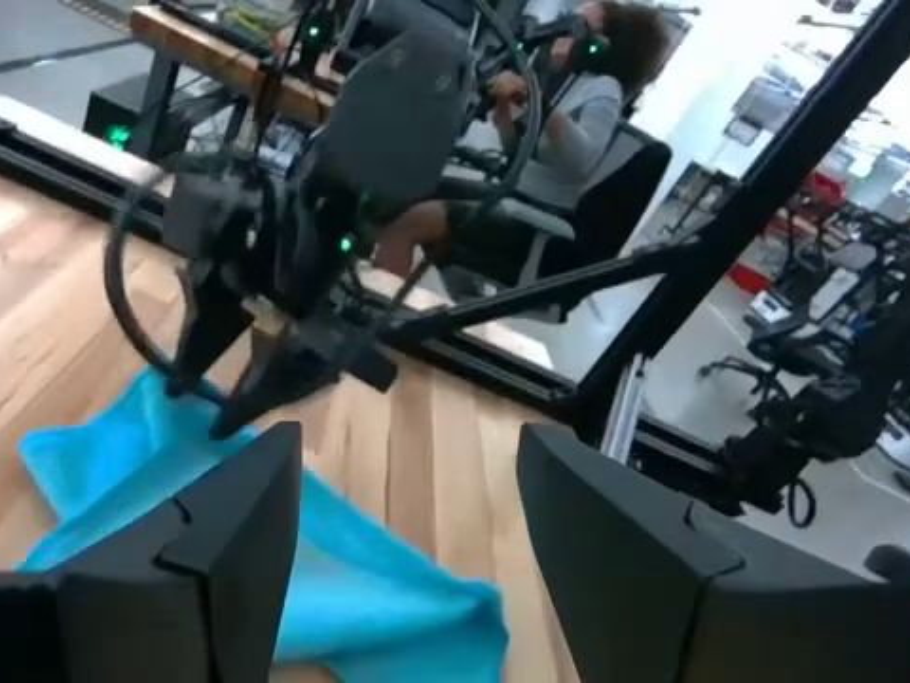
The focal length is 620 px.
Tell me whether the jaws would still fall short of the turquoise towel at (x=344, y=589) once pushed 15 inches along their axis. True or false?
False
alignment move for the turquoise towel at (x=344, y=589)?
0.9 inches to the left, then 8.5 inches down
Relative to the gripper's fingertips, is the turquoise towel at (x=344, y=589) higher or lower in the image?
Lower
